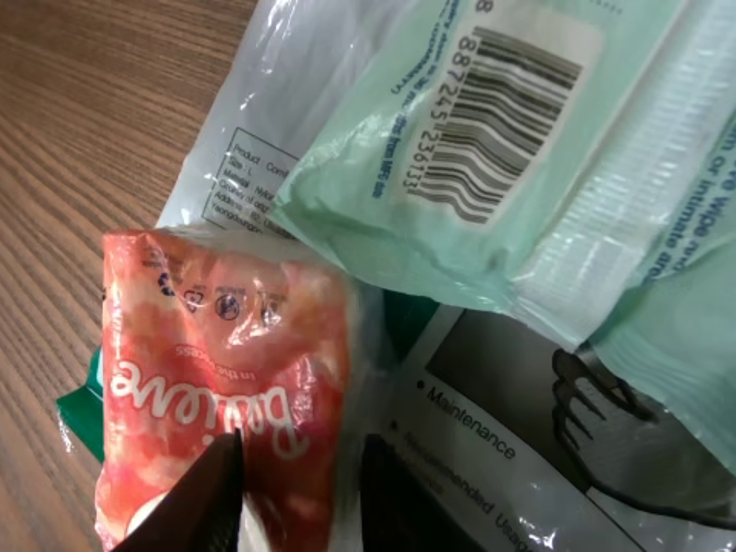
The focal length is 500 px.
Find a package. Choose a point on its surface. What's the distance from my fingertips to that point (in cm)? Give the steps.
Where the fingertips would meet: at (300, 457), depth ≈ 9.5 cm
Package: at (488, 181), depth ≈ 6.0 cm
Ahead = object depth - fingertip depth = 6.0 - 9.5 = -3.5 cm
Right of the fingertips ≈ 2.3 cm
Down from the fingertips ≈ -4.6 cm
Total distance = √(ahead² + right² + down²) = √((-3.5)² + 2.3² + (-4.6)²) = 6.2 cm
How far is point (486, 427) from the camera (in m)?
0.091
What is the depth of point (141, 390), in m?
0.094
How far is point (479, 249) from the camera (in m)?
0.066
